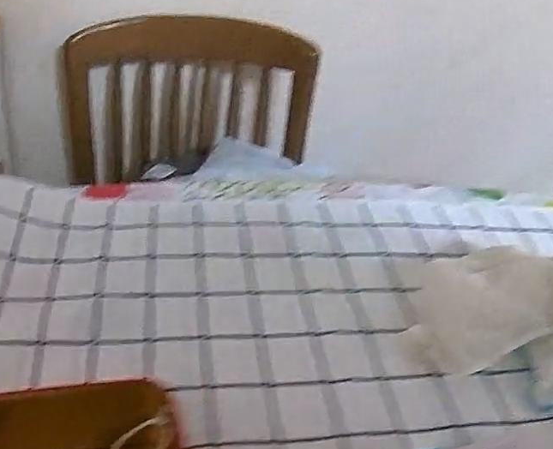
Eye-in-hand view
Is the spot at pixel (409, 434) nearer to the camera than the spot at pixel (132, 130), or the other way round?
Of the spot at pixel (132, 130) and the spot at pixel (409, 434), the lower depth value goes to the spot at pixel (409, 434).
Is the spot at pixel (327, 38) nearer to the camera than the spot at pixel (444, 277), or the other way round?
Of the spot at pixel (444, 277) and the spot at pixel (327, 38), the lower depth value goes to the spot at pixel (444, 277).
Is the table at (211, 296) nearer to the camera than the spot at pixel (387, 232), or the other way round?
Of the spot at pixel (387, 232) and the table at (211, 296), the lower depth value goes to the table at (211, 296).
